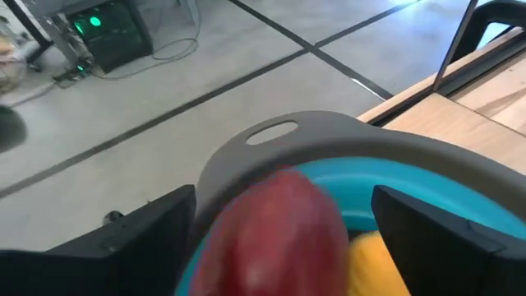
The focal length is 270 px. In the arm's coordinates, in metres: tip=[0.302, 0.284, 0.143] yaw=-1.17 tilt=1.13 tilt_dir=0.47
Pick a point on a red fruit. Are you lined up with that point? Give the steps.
Red fruit: at (274, 254)
Going straight down, the gripper lands at: (291, 213)
Offset right in the image ≈ -0.008 m
Offset up in the image ≈ -0.018 m
Image right, in the arm's axes = (cos(yaw), sin(yaw)) = (cos(-1.17), sin(-1.17)) = (0.390, -0.921)
Image up, in the arm's axes = (-sin(yaw), cos(yaw)) = (0.921, 0.390)
Move = offset right × image right + offset up × image up = -0.008 × (0.390, -0.921) + (-0.018) × (0.921, 0.390) = (-0.020, 0.000) m
Goal = tip + move = (0.302, 0.284) + (-0.020, 0.000) = (0.282, 0.284) m
Distance to move = √((-0.020)² + 0.000²) = 0.02000 m
Lined up (within 0.02 m)? 0.02000 ≥ 0.02, so no
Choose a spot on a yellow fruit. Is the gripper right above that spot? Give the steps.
Yellow fruit: at (367, 263)
Going straight down, the gripper lands at: (291, 213)
Offset right in the image ≈ 0.034 m
Offset up in the image ≈ -0.011 m
Image right, in the arm's axes = (cos(yaw), sin(yaw)) = (cos(-1.17), sin(-1.17)) = (0.390, -0.921)
Image up, in the arm's axes = (-sin(yaw), cos(yaw)) = (0.921, 0.390)
Move = offset right × image right + offset up × image up = 0.034 × (0.390, -0.921) + (-0.011) × (0.921, 0.390) = (0.003, -0.036) m
Goal = tip + move = (0.302, 0.284) + (0.003, -0.036) = (0.305, 0.248) m
Distance to move = √(0.003² + (-0.036)²) = 0.036 m
Lined up (within 0.02 m)? 0.036 ≥ 0.02, so no
